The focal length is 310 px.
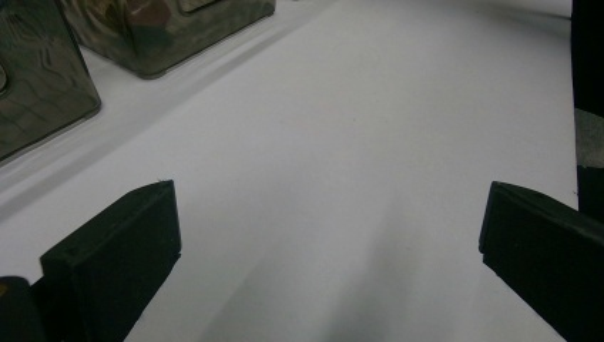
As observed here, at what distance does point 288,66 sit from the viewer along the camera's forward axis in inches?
9.24

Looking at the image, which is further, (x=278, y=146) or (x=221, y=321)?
(x=278, y=146)

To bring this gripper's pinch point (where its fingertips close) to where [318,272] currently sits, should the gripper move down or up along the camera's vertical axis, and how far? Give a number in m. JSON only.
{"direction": "down", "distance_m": 0.036}

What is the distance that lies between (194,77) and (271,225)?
0.127 metres

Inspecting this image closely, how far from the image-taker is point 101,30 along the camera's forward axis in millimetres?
191

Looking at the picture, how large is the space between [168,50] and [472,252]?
0.214m

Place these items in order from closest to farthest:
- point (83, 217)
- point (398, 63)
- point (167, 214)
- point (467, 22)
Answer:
point (167, 214) → point (83, 217) → point (398, 63) → point (467, 22)

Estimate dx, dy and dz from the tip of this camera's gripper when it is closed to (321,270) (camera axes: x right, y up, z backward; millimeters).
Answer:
(-1, -35, -21)

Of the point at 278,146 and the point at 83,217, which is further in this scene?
the point at 278,146

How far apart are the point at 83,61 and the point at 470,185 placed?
222 mm

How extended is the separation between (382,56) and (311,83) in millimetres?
79

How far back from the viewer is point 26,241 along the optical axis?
127 millimetres

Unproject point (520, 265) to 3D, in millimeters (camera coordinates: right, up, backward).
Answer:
(51, -22, -72)

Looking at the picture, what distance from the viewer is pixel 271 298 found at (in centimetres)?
12.4

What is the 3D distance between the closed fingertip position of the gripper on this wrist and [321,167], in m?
0.060

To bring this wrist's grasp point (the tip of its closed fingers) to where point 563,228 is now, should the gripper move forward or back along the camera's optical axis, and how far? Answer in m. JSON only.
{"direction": "back", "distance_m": 0.052}

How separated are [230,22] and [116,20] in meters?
0.086

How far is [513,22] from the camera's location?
0.342 m

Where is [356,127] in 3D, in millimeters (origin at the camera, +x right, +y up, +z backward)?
(35, 28, -198)

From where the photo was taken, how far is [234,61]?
0.230 meters

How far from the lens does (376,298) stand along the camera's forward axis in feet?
0.424

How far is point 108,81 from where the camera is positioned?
0.653 feet

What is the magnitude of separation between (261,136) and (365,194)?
69mm

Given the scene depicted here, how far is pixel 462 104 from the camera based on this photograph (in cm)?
22.8

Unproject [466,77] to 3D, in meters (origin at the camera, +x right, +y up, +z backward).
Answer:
(0.135, 0.077, -0.254)

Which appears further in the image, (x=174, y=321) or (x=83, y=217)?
(x=83, y=217)

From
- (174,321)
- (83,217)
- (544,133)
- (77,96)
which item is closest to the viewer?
(174,321)
